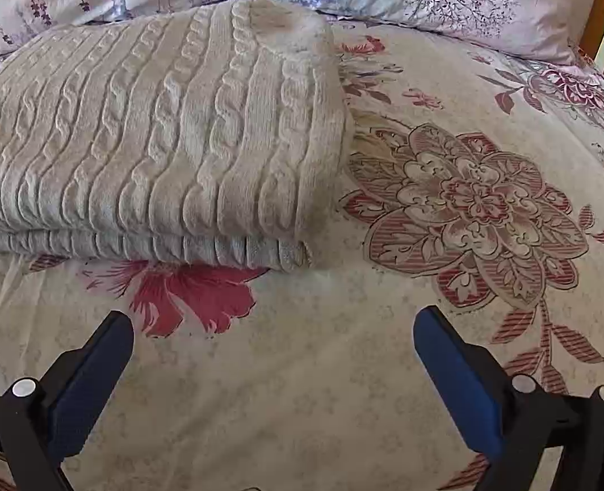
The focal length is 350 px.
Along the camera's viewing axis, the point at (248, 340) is 12.5 cm out.
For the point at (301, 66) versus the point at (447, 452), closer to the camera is the point at (447, 452).
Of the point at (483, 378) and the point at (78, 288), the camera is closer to the point at (483, 378).
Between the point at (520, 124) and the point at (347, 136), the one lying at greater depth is the point at (520, 124).
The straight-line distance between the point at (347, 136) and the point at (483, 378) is 9.1 cm.
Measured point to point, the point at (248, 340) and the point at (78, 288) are 8.0 cm apart.
